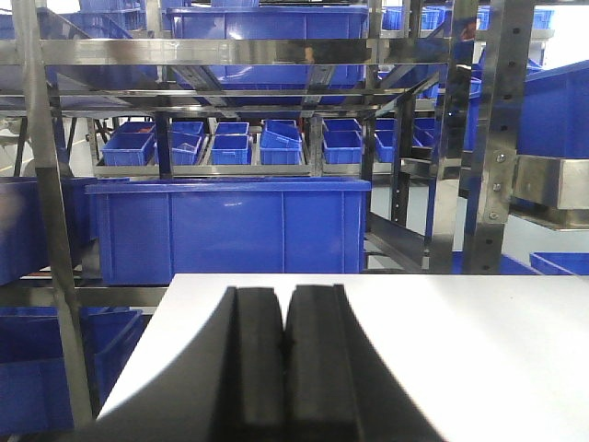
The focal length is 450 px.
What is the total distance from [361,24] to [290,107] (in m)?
0.281

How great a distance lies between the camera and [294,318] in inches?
3.83

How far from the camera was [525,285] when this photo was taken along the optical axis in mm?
650

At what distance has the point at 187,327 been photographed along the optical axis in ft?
1.793

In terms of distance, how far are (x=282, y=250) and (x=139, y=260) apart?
23.6cm

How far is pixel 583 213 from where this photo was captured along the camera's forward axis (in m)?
0.650

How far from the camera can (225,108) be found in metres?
1.197

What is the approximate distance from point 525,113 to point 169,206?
69.0 cm

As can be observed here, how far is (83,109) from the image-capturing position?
1178 mm

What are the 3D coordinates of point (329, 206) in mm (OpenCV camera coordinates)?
(76, 10, 742)

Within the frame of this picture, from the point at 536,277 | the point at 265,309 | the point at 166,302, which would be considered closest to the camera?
the point at 265,309

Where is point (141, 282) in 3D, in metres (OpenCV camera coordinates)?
(-0.234, 0.136, 0.760)

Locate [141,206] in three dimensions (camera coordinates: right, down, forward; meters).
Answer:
(-0.230, 0.010, 0.746)

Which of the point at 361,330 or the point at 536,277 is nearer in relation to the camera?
the point at 361,330

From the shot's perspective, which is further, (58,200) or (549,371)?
(58,200)

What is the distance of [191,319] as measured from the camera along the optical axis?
0.564 metres

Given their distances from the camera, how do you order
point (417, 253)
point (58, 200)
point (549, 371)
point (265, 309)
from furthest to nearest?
point (417, 253), point (58, 200), point (549, 371), point (265, 309)

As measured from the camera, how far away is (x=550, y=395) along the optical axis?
43.1 cm

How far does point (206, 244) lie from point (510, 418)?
0.491 metres

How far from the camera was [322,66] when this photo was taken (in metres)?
0.791

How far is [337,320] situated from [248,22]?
3.491 ft

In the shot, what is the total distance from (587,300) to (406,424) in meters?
0.673

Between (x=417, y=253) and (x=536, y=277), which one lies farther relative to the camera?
(x=417, y=253)
